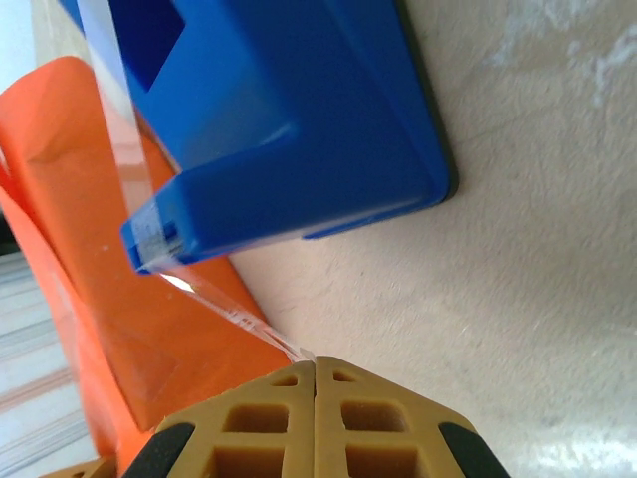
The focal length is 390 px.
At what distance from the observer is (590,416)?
0.089m

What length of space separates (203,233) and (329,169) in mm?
27

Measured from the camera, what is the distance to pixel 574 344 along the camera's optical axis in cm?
8.8

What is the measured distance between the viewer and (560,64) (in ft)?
0.249

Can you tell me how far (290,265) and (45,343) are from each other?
32.53 inches

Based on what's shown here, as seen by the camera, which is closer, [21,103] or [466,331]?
[466,331]

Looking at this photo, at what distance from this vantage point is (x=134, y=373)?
15.2 centimetres

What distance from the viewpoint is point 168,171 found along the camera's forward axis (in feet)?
0.743

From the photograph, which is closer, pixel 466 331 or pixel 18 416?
pixel 466 331

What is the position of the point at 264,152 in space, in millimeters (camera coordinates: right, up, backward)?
(-9, 15, -70)

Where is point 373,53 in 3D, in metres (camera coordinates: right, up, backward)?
(0.012, 0.039, -0.083)

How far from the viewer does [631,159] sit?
72mm

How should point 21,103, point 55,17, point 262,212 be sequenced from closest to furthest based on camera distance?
point 262,212, point 21,103, point 55,17

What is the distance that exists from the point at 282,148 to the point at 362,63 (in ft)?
0.092

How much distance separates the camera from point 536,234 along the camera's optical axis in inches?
3.45

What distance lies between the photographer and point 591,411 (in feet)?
0.291

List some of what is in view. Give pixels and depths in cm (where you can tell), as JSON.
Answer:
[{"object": "dispenser", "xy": [289, 110], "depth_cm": 7.3}, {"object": "clear tape strip", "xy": [214, 299]}]

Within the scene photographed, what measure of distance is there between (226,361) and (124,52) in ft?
0.401
